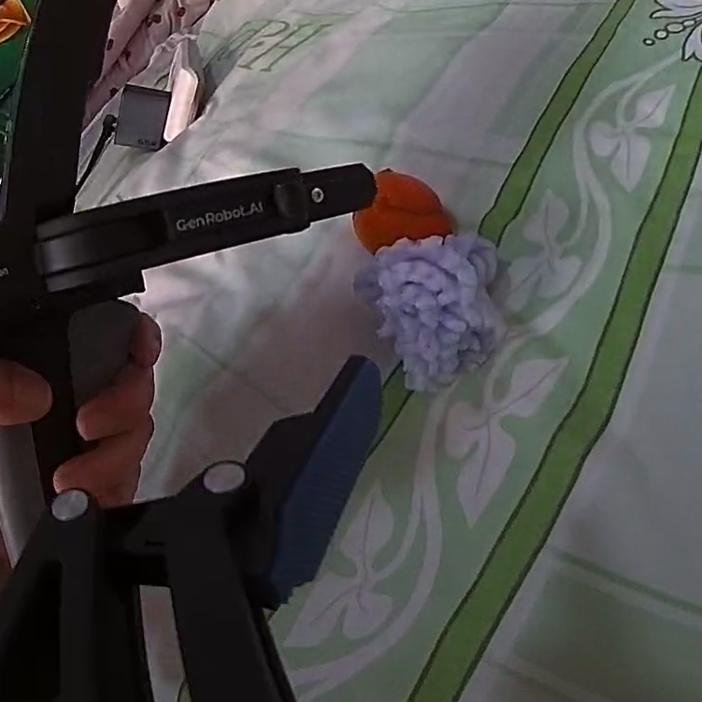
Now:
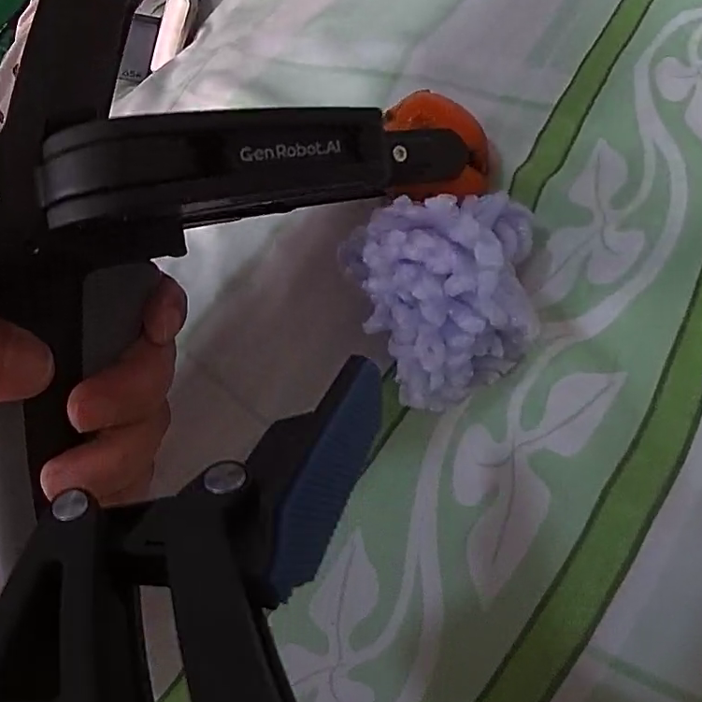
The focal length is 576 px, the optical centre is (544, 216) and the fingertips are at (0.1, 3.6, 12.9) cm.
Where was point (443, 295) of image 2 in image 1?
[436, 305]
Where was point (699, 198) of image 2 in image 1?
[620, 230]
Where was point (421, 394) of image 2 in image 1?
[422, 379]
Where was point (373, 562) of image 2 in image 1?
[389, 502]
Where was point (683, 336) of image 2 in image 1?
[608, 329]
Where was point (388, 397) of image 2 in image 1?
[389, 393]
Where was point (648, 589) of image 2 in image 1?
[589, 502]
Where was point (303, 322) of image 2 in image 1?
[325, 335]
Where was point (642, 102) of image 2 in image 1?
[579, 159]
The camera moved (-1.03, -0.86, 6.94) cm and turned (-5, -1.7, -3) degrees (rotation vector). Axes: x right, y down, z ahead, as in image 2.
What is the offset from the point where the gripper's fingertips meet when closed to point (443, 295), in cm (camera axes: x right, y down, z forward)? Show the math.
Match in image 1: (436, 305)
Lens distortion: small
Corrected for the turn = (436, 305) rotated by (5, 1.7, 3) degrees = (451, 249)
Shift in y = 249 − 295 = -46 px
Pixels from centre = 249 − 216 = 33 px
Depth = (focal length × move down − pixels from centre × move ahead) ÷ shift = (576 × (-0.86) − 33 × 6.94) ÷ (-46) = (-495.36 − 229.02) ÷ (-46) = -724.38 ÷ (-46) = 15.7 cm
Right of the camera = (x − centre x) × depth ÷ focal length = (443 − 544) × 15.7 ÷ 576 = -2.8 cm
Down from the camera = (y − centre y) × depth ÷ focal length = (295 − 216) × 15.7 ÷ 576 = 2.2 cm
From the fingertips = (right, down, depth) − fingertips = (-2.8, 2.2, 15.7) − (0.1, 3.6, 12.9) = (-2.9, -1.4, 2.8) cm
Between the fingers? no
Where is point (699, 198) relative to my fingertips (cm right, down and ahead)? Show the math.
Match in image 1: (620, 230)
Lens distortion: small
Corrected for the turn = (620, 230) rotated by (5, 1.7, 3) degrees = (638, 184)
Shift in x = 638 − 699 = -61 px
Pixels from centre = 638 − 544 = 94 px
Depth = (focal length × move right − pixels from centre × move ahead) ÷ shift = (576 × (-1.03) − 94 × 6.94) ÷ (-61) = (-593.28 − 652.36) ÷ (-61) = -1245.64 ÷ (-61) = 20.4 cm
Right of the camera ≈ 5.6 cm
Down from the camera ≈ -0.7 cm
From the fingertips = (right, down, depth) − fingertips = (5.6, -0.7, 20.4) − (0.1, 3.6, 12.9) = (5.5, -4.3, 7.5) cm
Between the fingers? no
